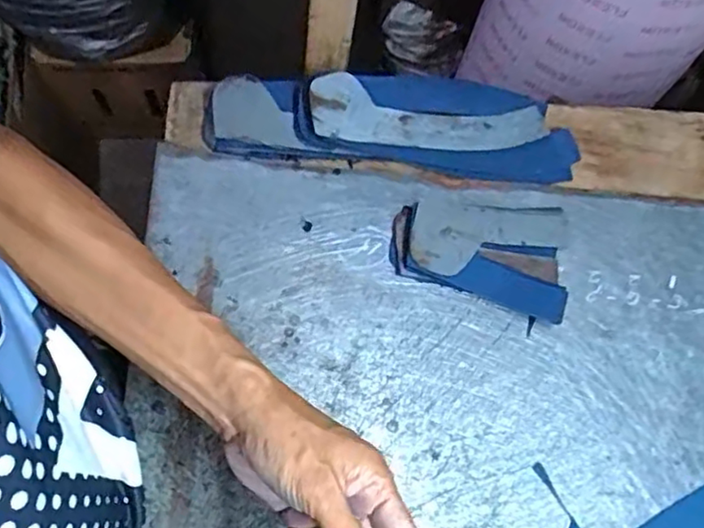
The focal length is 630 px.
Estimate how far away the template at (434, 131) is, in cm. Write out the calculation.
Edges: (308, 99), (545, 134)
True span ≈ 20.9 cm
Span in pixels = √((545 − 308)² + (134 − 99)²) = 240 px
Distance from the camera = focal length × true span / span in pixels = 630 × 20.9 / 240 = 54.9 cm
